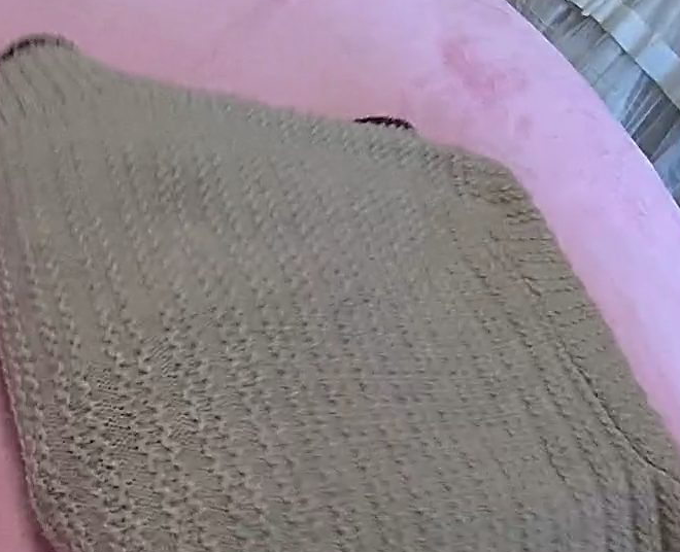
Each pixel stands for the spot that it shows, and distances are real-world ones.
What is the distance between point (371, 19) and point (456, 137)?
0.165m

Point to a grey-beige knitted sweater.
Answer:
[294, 403]

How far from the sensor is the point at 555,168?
47.2 cm

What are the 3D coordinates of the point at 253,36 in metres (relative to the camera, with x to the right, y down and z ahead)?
(-0.056, -0.184, 0.456)

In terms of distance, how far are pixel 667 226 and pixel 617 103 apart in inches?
27.10

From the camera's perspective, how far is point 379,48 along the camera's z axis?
501 millimetres

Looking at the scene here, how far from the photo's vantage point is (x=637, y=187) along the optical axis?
511 mm

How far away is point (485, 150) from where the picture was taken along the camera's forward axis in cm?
44.9

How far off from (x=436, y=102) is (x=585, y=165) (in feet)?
0.438

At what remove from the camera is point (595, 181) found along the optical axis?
484 millimetres

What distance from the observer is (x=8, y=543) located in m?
0.185

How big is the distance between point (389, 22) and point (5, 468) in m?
0.489

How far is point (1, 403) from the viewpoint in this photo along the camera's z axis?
216 mm

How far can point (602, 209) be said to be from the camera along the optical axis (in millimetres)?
462

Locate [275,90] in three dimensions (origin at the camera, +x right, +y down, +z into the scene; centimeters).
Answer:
(-3.8, -12.6, 41.4)
